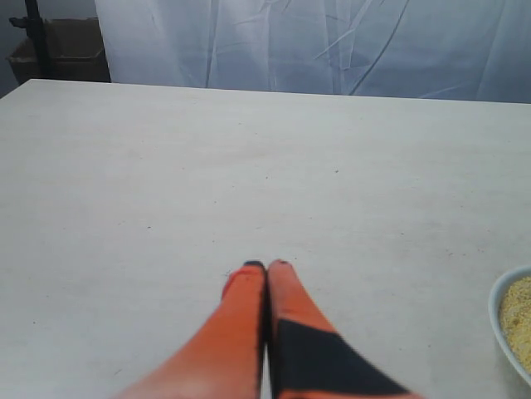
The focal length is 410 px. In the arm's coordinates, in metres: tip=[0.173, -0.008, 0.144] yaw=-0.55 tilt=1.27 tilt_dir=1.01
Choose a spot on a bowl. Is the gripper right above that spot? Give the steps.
Bowl: pixel (500, 312)
Where the gripper would land: below the image
Gap right in the image ≈ 0.172 m
Gap up in the image ≈ 0.101 m
Image right, in the arm's axes = (cos(yaw), sin(yaw)) = (cos(-0.55), sin(-0.55)) = (0.853, -0.523)
Image up, in the arm's axes = (-sin(yaw), cos(yaw)) = (0.523, 0.853)
Move = gap right × image right + gap up × image up = 0.172 × (0.853, -0.523) + 0.101 × (0.523, 0.853) = (0.200, -0.004) m
Target = tip + move = (0.173, -0.008) + (0.200, -0.004) = (0.373, -0.012) m
Distance to move = √(0.200² + (-0.004)²) = 0.200 m
Lined up (within 0.02 m)? 0.200 ≥ 0.02, so no
